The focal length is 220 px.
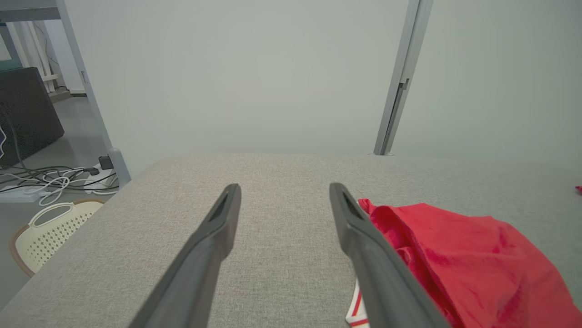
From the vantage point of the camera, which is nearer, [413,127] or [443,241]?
[443,241]

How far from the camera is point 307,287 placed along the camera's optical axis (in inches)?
8.98

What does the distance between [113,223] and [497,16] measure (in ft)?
3.474

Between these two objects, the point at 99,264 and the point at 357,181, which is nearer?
the point at 99,264

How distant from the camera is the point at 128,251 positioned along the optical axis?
265 mm

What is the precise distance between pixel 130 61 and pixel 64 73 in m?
2.754

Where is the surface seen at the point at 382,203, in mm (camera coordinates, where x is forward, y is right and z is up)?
(343, 140, -46)

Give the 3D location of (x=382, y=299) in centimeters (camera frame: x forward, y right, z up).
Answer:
(5.8, 2.4, -3.4)

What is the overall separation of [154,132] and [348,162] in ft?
2.304

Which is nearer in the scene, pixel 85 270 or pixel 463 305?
pixel 463 305

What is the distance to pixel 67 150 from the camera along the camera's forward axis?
1335 millimetres

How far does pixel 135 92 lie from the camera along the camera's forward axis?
713mm

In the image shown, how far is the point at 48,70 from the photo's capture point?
2262 millimetres

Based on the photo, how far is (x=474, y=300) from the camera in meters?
0.168

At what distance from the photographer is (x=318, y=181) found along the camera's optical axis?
39.8 centimetres

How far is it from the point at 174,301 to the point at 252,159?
1.432 ft

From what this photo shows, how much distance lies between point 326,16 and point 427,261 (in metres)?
0.679

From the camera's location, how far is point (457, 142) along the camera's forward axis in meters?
0.820

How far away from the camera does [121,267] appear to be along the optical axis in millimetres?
246

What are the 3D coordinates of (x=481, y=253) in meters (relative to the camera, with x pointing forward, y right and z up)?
(0.194, 0.172, -0.072)

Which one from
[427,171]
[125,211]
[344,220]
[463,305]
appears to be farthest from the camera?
[427,171]

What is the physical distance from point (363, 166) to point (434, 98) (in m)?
0.501

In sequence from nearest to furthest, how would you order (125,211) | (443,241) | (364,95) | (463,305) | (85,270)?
(463,305), (443,241), (85,270), (125,211), (364,95)
